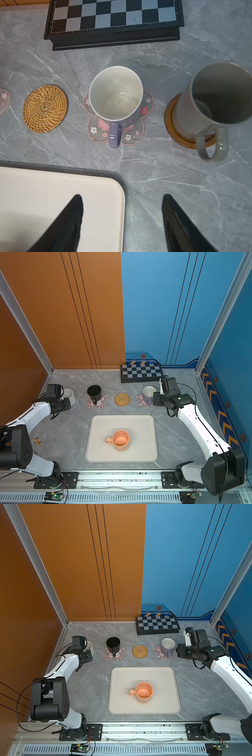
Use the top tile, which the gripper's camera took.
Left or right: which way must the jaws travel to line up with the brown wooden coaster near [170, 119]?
right

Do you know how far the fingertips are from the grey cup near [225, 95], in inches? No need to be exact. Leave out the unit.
9

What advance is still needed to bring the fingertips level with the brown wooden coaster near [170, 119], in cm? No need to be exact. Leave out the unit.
19

